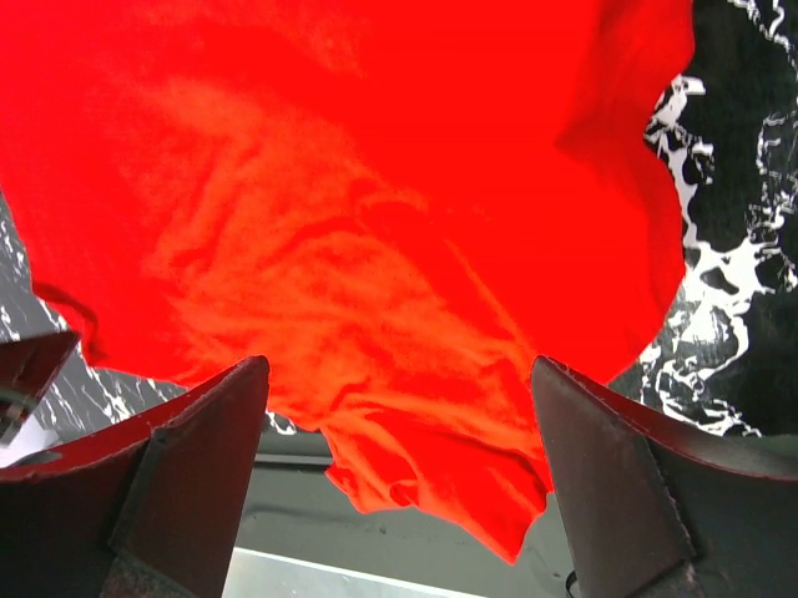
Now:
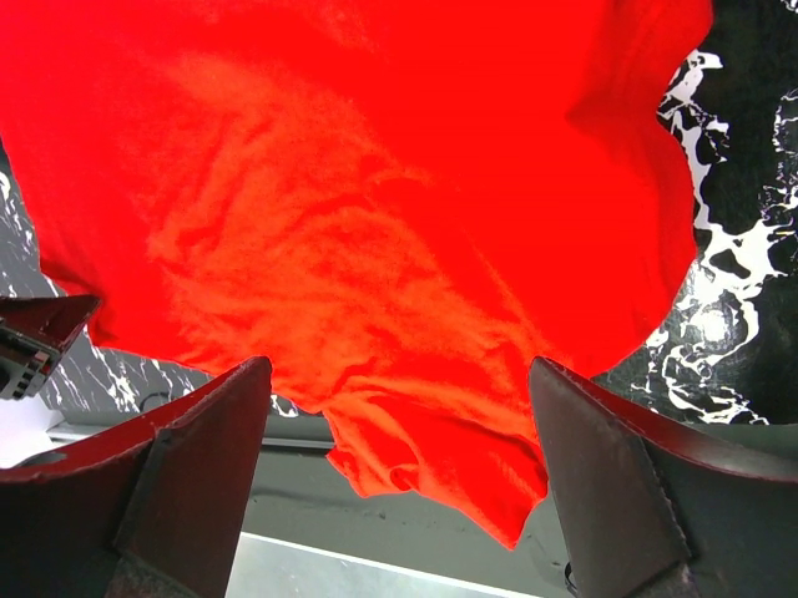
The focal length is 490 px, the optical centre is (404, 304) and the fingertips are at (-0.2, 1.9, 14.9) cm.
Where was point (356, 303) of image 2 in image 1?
[351, 323]
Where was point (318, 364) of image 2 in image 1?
[315, 382]
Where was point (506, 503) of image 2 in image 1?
[506, 518]
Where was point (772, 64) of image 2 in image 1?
[753, 89]
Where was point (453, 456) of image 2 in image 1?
[451, 472]
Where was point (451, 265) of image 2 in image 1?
[444, 285]
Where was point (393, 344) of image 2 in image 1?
[387, 364]
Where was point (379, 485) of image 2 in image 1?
[379, 500]
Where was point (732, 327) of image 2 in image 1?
[723, 342]
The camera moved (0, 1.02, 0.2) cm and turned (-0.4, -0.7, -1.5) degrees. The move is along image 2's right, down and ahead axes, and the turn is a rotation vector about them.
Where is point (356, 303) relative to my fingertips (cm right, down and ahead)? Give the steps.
Match in image 1: (351, 323)
Lens distortion: small
Without the rotation = (351, 323) rotated by (0.4, 0.7, 1.5) degrees = (357, 318)
Disparity in y = 318 - 303 = 15 px
Pixels from centre = 318 - 304 = 14 px
Depth = (focal length * move down - pixels from centre * move ahead) / disparity = (490 * 1.02 - 14 * 0.2) / 15 = (499.8 - 2.8) / 15 = 497 / 15 = 33.1 cm
Right of the camera = (x - centre x) * depth / focal length = (356 - 404) * 33.1 / 490 = -3.2 cm
Down from the camera = (y - centre y) * depth / focal length = (303 - 304) * 33.1 / 490 = -0.1 cm
Offset = (right, down, depth) - fingertips = (-3.2, -0.1, 33.1) - (-0.2, 1.9, 14.9) = (-3.0, -2.0, 18.2) cm
Would the fingertips close on that exact spot? no
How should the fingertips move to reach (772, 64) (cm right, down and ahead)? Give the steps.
Match in image 1: (753, 89)
Lens distortion: small
Without the rotation = (753, 89) rotated by (0.4, 0.7, 1.5) degrees = (769, 92)
Disparity in y = 92 - 64 = 28 px
Pixels from centre = 92 - 304 = -212 px
Depth = (focal length * move down - pixels from centre * move ahead) / disparity = (490 * 1.02 - (-212) * 0.2) / 28 = (499.8 - (-42.4)) / 28 = 542.2 / 28 = 19.4 cm
Right of the camera ~ 14.8 cm
Down from the camera ~ -9.7 cm
Offset = (right, down, depth) - fingertips = (14.8, -9.7, 19.4) - (-0.2, 1.9, 14.9) = (15.0, -11.6, 4.5) cm
Would the fingertips close on that exact spot? no
